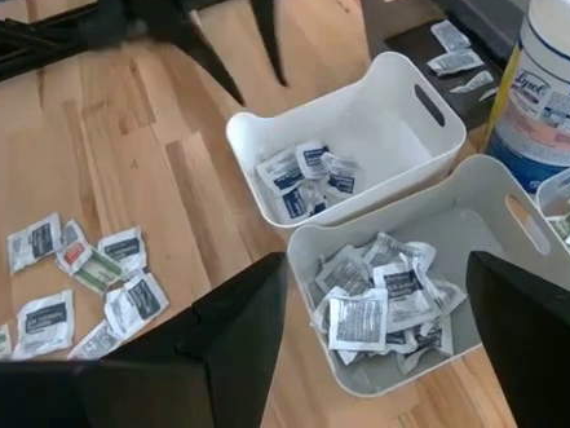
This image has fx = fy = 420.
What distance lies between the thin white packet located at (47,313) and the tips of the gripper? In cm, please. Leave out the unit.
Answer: 41.9
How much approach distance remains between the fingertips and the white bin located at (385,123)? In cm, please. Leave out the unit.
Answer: 37.9
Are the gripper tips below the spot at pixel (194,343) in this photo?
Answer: no
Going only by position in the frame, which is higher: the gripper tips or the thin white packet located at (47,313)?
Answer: the gripper tips
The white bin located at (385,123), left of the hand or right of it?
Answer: right
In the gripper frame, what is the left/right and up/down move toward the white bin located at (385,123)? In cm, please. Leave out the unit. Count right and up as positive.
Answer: (3.7, -3.6)
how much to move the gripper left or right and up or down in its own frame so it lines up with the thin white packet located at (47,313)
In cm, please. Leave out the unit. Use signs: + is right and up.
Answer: (-29.3, -18.8)
